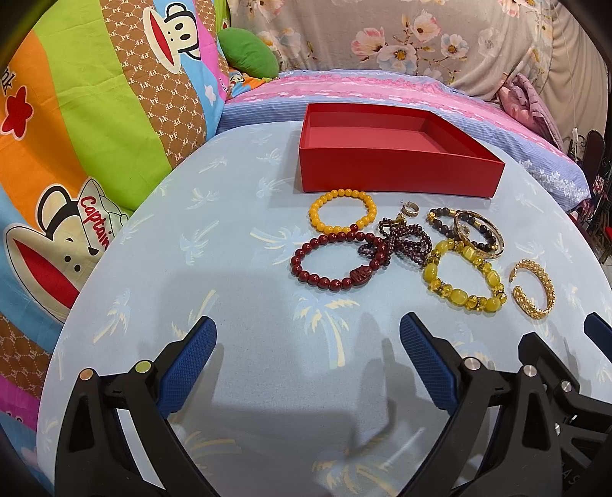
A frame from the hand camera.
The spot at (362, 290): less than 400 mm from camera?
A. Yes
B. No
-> A
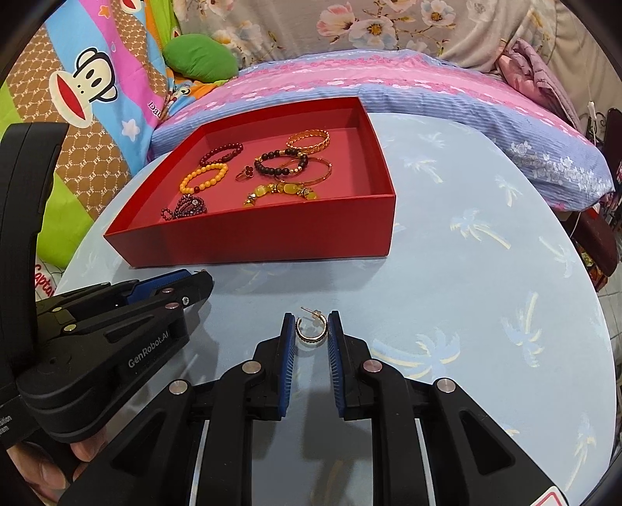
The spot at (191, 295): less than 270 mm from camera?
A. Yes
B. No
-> A
